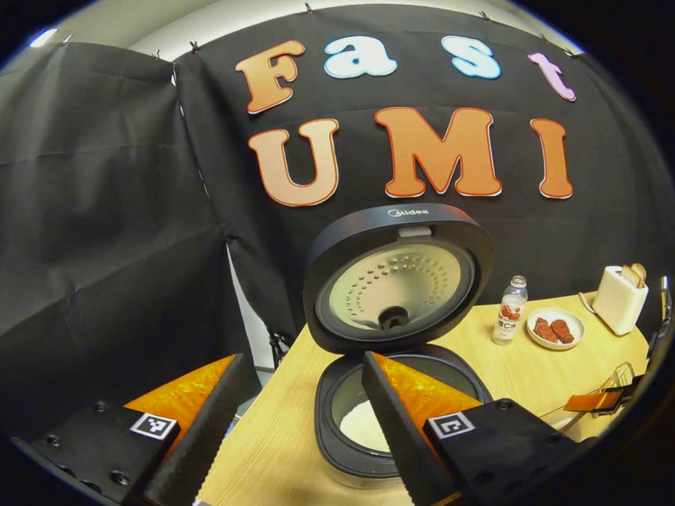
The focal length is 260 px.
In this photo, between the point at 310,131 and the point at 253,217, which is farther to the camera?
the point at 253,217

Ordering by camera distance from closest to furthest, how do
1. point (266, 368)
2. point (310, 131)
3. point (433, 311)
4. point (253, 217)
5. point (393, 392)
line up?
point (393, 392) < point (433, 311) < point (310, 131) < point (253, 217) < point (266, 368)

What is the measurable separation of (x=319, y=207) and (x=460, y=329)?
0.609 meters

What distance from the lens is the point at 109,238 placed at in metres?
0.455

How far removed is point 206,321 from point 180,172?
0.664 m

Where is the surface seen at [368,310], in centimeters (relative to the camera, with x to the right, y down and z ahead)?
(4.3, 8.6, 33.1)

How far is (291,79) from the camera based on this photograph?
67.9cm

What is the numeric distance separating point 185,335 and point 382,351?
2.248 feet

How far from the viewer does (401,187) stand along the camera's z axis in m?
0.710

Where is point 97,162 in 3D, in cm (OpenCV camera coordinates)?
(-63.4, -29.1, 41.5)

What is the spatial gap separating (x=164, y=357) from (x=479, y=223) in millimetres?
1062

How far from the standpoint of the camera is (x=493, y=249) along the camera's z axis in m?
0.236

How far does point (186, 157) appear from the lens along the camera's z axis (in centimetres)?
82.3

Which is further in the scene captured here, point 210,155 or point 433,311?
point 210,155

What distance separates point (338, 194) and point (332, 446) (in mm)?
739

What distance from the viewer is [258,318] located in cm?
114.9

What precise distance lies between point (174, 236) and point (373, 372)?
817 millimetres

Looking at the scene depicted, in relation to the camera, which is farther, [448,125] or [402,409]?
[448,125]

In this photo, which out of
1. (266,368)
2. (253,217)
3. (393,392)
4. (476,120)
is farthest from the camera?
(266,368)

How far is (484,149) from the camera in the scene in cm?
59.3

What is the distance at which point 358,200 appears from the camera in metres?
0.773

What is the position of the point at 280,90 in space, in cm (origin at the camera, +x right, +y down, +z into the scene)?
(-17.4, -65.0, 70.6)

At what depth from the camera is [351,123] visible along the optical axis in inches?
26.94
